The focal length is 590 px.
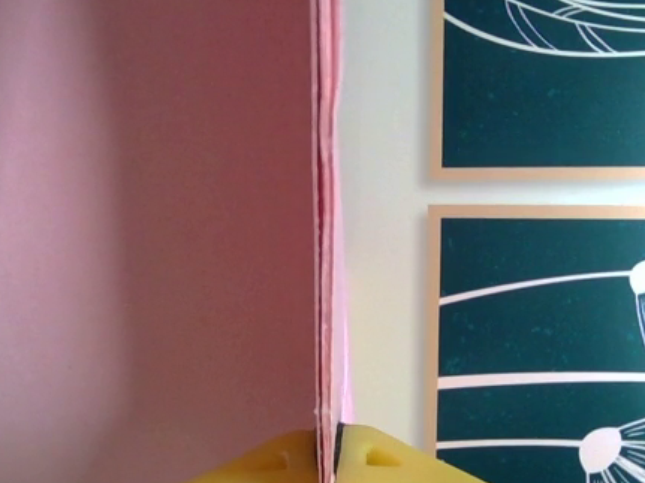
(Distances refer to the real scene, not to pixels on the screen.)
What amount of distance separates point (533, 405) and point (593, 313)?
0.09m

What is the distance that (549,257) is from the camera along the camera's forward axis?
0.50m

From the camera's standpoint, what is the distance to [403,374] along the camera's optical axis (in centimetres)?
52.0

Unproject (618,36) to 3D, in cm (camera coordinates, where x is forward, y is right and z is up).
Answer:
(48.4, 24.2, 16.7)

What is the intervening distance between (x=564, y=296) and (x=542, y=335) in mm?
38

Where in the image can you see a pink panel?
[62,181]

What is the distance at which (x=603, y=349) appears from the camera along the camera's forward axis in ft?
1.61

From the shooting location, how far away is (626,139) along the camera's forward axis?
48.4 centimetres

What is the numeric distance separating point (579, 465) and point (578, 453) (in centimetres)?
1.0

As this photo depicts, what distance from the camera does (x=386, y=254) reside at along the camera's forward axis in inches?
20.47

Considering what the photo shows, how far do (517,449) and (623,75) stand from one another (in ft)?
1.06

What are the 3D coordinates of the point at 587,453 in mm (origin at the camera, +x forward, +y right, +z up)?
(493, 222, -178)

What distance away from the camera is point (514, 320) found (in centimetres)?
50.2

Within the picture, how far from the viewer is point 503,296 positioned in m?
0.50

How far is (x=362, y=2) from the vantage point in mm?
519
